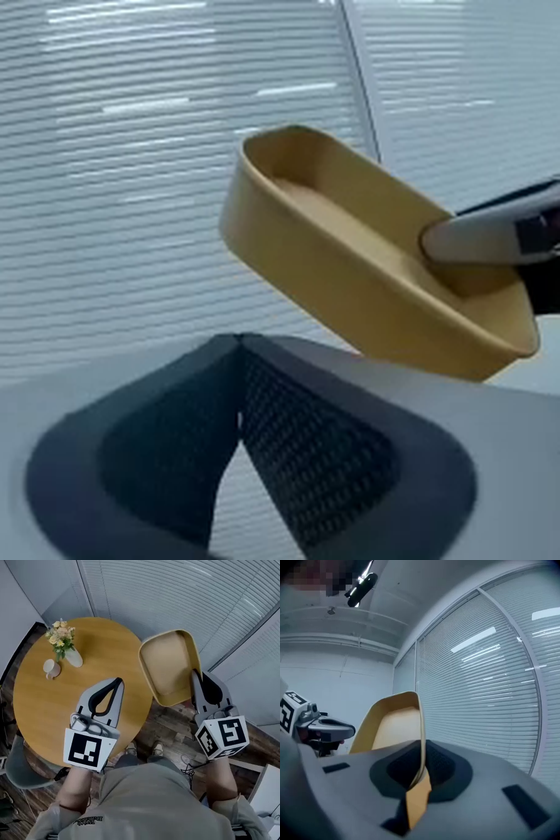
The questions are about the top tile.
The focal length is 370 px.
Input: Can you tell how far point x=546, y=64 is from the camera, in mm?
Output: about 843 mm
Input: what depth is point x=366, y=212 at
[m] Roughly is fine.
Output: about 0.24 m
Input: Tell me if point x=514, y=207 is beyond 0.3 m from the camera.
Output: no
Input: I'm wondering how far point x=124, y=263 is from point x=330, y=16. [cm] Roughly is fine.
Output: about 67 cm
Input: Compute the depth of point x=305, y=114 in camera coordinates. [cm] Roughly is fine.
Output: about 68 cm
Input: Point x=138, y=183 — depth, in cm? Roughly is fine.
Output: about 62 cm
